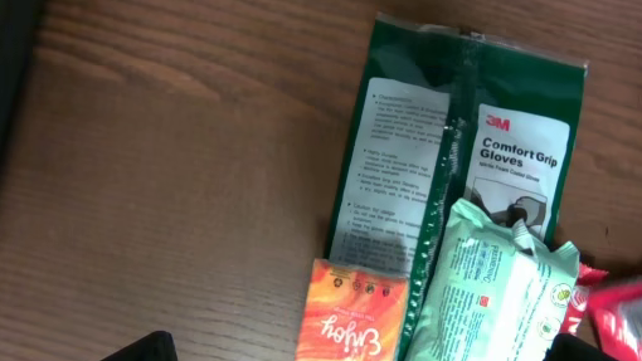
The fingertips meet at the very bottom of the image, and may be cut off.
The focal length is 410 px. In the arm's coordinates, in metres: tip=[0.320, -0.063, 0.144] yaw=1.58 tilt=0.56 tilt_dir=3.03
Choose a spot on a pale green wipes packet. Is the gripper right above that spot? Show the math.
Pale green wipes packet: at (504, 281)
Spot straight below the gripper: (339, 300)
Offset right in the image: about 0.085 m
Offset up in the image: about 0.010 m
Image right, in the arm's axes = (cos(yaw), sin(yaw)) = (cos(1.58), sin(1.58)) = (-0.009, 1.000)
Image up, in the arm's axes = (-sin(yaw), cos(yaw)) = (-1.000, -0.009)
Move = offset right * image right + offset up * image up = 0.085 * (-0.009, 1.000) + 0.010 * (-1.000, -0.009) = (-0.011, 0.085) m
New position = tip + move = (0.320, -0.063) + (-0.011, 0.085) = (0.309, 0.022) m
Length of the move = sqrt((-0.011)^2 + 0.085^2) = 0.086 m
Lined up (within 0.02 m)? 0.086 >= 0.02, so no
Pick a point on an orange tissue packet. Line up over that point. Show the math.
Orange tissue packet: at (350, 330)
Spot straight below the gripper: (339, 300)
Offset right in the image: about 0.006 m
Offset up in the image: about -0.014 m
Image right, in the arm's axes = (cos(yaw), sin(yaw)) = (cos(1.58), sin(1.58)) = (-0.009, 1.000)
Image up, in the arm's axes = (-sin(yaw), cos(yaw)) = (-1.000, -0.009)
Move = offset right * image right + offset up * image up = 0.006 * (-0.009, 1.000) + (-0.014) * (-1.000, -0.009) = (0.014, 0.006) m
New position = tip + move = (0.320, -0.063) + (0.014, 0.006) = (0.334, -0.057) m
Length of the move = sqrt(0.014^2 + 0.006^2) = 0.015 m
Lined up to begin with (within 0.02 m)? 0.015 < 0.02, so yes
